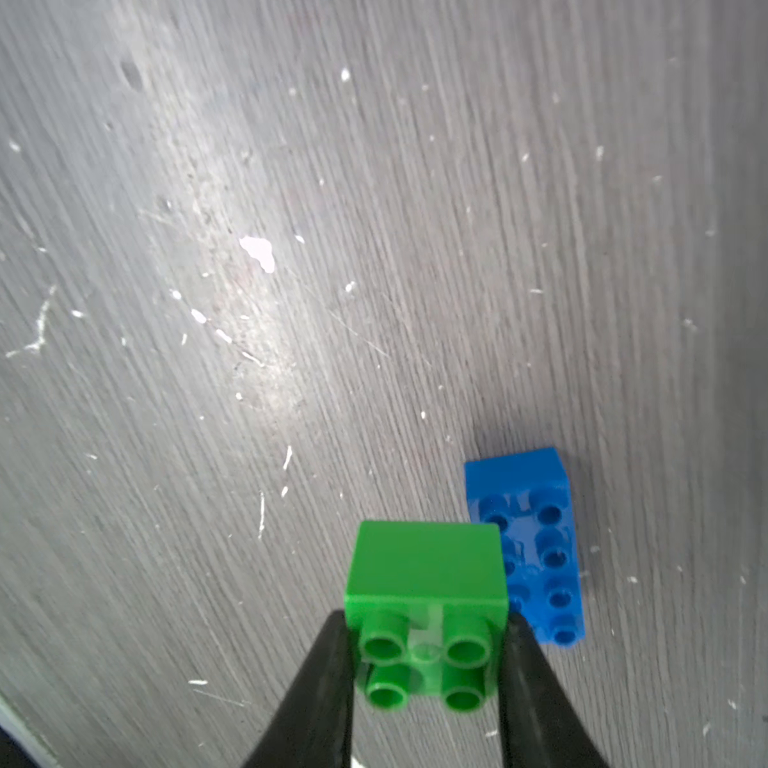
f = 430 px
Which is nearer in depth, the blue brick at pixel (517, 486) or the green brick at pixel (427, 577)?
The green brick
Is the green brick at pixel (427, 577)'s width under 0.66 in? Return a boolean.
False
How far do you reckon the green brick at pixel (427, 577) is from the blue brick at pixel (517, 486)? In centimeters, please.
Roughly 5.5 cm
